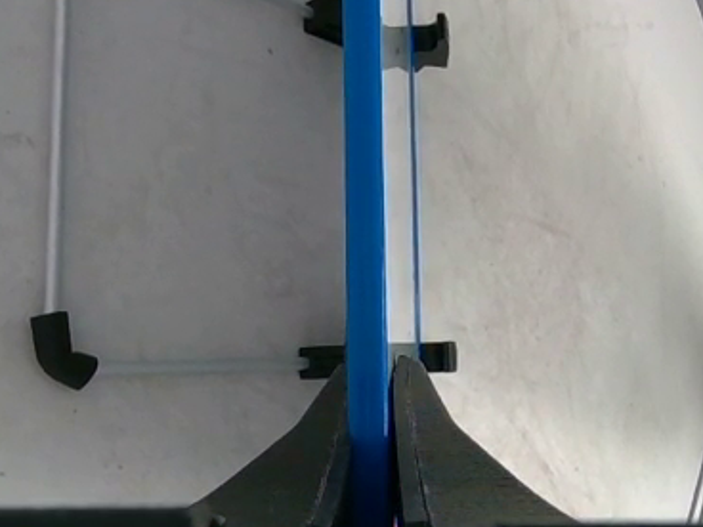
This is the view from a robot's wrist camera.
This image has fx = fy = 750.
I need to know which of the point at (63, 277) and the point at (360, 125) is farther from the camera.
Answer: point at (63, 277)
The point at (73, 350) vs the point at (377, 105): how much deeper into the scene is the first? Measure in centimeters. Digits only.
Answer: 12.5
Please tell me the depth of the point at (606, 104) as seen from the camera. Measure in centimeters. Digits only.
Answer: 52.1
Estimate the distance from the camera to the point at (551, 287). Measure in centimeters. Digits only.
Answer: 44.4
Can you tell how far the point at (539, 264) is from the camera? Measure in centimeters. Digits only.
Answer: 43.8
